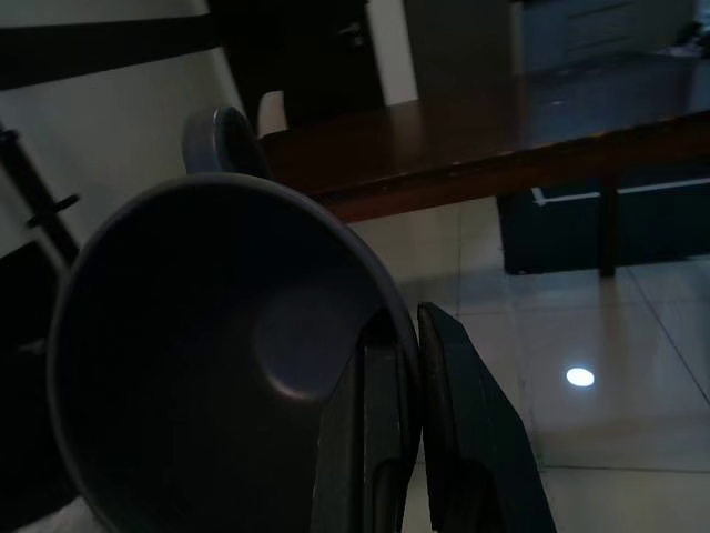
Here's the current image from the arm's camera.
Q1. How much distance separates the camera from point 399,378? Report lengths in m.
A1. About 0.076 m from the camera.

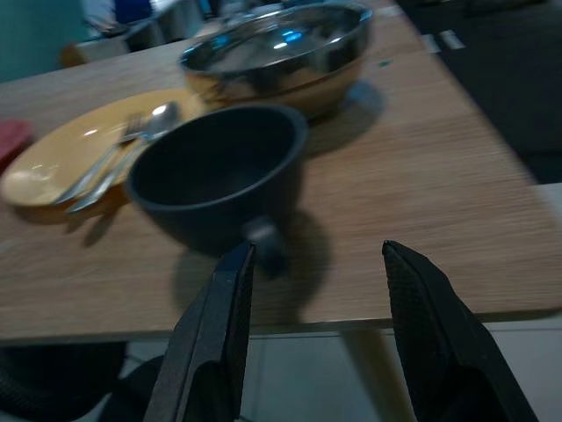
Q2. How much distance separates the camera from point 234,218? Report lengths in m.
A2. About 0.140 m from the camera.

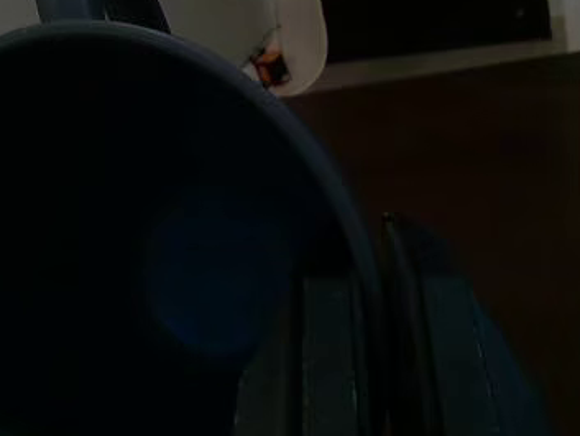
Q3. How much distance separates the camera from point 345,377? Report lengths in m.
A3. About 0.076 m from the camera.

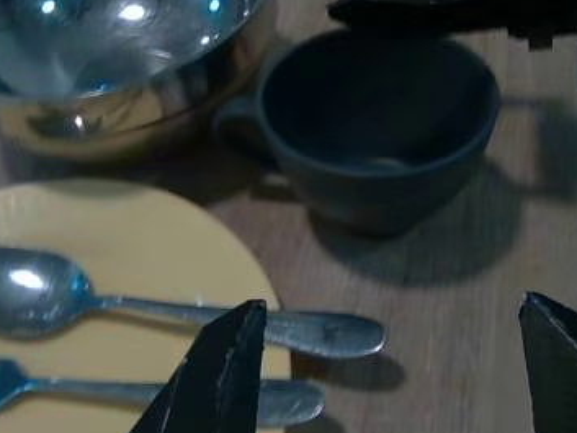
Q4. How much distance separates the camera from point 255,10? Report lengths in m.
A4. About 0.318 m from the camera.

